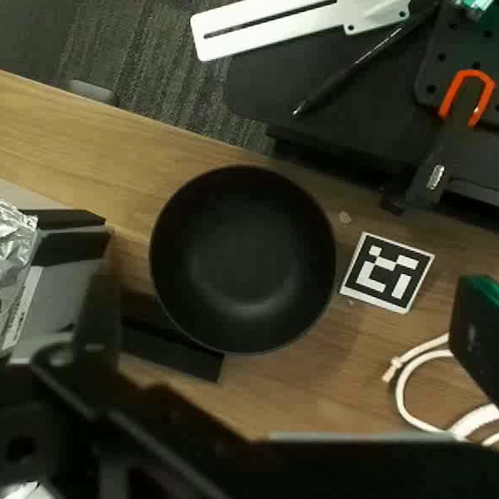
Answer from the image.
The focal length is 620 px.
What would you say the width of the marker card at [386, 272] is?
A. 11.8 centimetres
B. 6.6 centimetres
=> B. 6.6 centimetres
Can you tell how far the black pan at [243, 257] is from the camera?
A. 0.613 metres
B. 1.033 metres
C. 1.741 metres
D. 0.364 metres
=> A. 0.613 metres
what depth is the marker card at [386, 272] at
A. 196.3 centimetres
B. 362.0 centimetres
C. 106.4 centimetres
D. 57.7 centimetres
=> D. 57.7 centimetres
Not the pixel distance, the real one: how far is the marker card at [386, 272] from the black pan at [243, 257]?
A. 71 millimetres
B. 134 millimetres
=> B. 134 millimetres
